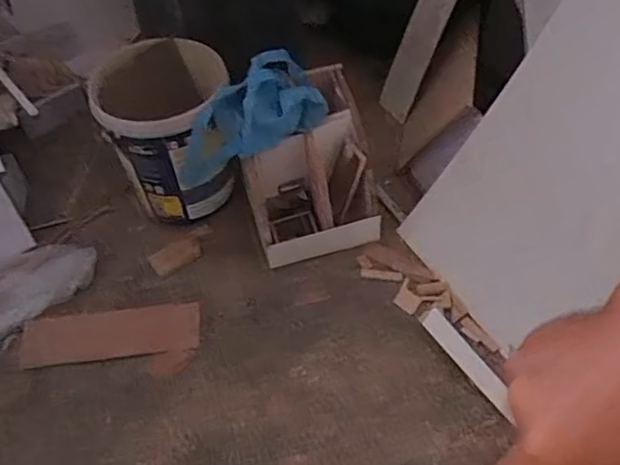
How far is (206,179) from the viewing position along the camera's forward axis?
1.413 meters

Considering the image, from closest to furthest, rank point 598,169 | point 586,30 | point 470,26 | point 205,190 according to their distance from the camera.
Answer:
point 586,30 < point 598,169 < point 205,190 < point 470,26

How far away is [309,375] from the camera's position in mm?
1259

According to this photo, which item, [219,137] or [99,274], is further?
[99,274]

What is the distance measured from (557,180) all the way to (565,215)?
8.0 cm

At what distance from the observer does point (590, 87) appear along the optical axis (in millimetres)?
1241

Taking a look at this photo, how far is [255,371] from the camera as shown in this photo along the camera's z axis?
1.265m

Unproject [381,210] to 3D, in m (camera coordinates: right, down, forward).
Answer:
(0.176, -0.055, 1.443)

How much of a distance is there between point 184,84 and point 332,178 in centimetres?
44.0

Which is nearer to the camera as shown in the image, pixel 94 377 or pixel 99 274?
pixel 94 377

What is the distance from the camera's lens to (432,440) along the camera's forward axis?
1154mm

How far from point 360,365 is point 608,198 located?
2.179ft

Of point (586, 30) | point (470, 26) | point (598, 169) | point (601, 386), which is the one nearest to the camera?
point (601, 386)

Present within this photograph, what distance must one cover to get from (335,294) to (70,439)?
0.633 m

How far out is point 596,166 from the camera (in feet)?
4.275

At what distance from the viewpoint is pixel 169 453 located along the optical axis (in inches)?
45.36

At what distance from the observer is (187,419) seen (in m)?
1.192

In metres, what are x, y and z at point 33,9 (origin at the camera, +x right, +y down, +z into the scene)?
(-0.774, -0.624, 1.644)

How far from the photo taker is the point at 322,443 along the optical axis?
116.6cm

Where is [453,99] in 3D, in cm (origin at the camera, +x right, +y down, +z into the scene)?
(42.9, -39.8, 176.5)

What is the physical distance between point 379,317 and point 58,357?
713 millimetres

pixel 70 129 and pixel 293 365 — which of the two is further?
pixel 70 129

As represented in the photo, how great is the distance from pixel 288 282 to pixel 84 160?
0.665 meters
